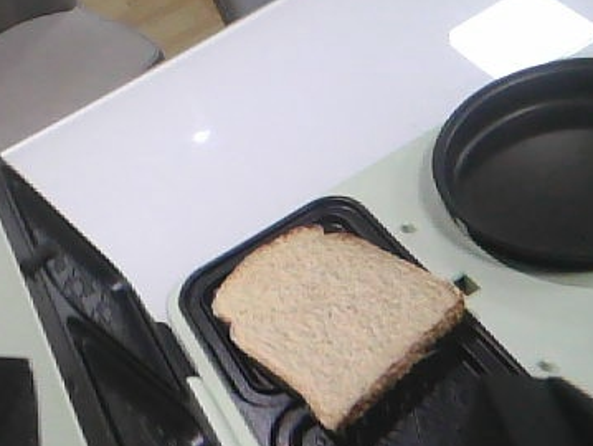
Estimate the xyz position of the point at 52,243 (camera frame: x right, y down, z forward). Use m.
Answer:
(-0.117, 0.010, 0.382)

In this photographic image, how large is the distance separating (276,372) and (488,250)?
0.144m

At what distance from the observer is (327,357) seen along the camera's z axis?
448 millimetres

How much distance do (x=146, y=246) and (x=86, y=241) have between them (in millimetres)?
184

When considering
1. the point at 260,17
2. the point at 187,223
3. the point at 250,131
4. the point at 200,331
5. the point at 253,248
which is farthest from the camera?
the point at 260,17

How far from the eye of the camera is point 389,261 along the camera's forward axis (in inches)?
18.90

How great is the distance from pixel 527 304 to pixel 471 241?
0.054 metres

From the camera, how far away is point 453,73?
689mm

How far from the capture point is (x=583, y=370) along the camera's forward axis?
0.420 meters

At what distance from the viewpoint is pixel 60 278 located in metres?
0.346

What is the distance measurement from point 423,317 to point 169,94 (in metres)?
0.417

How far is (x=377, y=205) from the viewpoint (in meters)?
0.530

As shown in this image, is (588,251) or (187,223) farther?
(187,223)

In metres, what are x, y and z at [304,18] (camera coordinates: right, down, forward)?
(0.008, -0.199, 0.798)

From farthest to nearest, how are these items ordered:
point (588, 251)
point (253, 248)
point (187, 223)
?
point (187, 223)
point (253, 248)
point (588, 251)

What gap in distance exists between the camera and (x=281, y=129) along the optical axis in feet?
2.285

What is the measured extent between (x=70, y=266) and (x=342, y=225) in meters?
0.197

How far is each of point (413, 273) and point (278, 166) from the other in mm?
228

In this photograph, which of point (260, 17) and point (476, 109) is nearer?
point (476, 109)

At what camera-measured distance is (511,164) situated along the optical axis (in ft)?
1.739

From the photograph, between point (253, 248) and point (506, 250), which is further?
point (253, 248)

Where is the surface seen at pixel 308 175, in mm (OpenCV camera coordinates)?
(9, -38, 651)

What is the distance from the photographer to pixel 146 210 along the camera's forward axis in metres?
0.673
